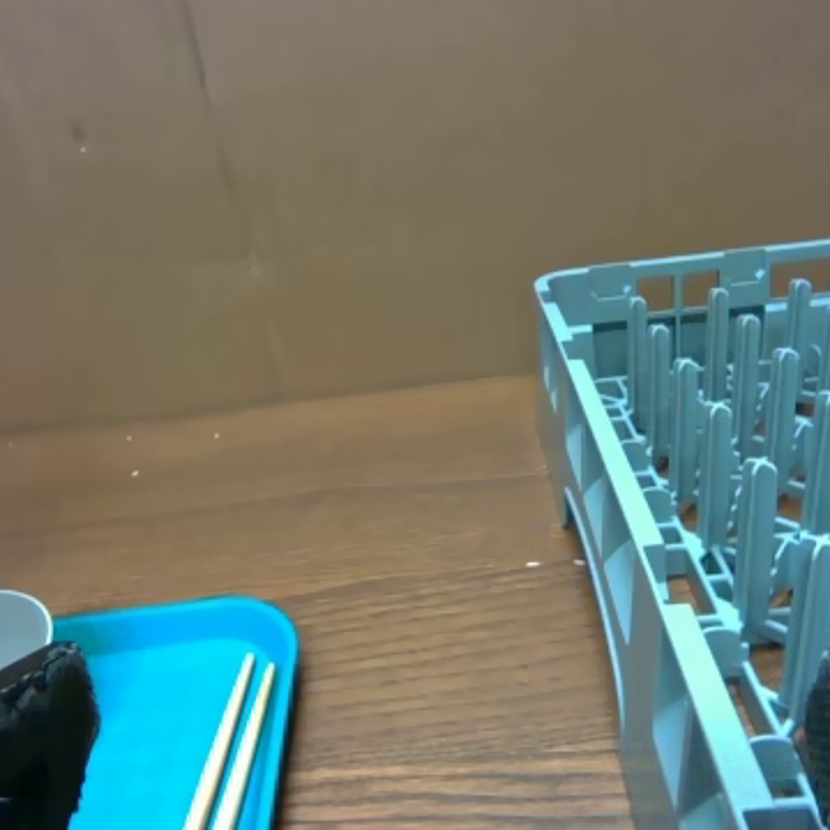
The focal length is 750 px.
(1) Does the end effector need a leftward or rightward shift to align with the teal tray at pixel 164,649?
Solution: left
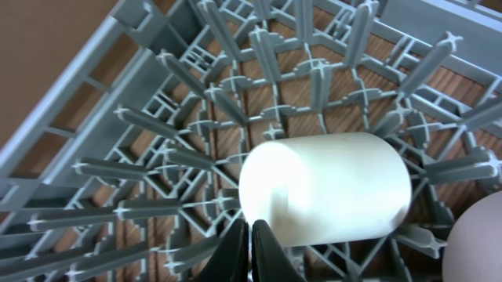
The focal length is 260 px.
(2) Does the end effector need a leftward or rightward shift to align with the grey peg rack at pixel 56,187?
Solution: left
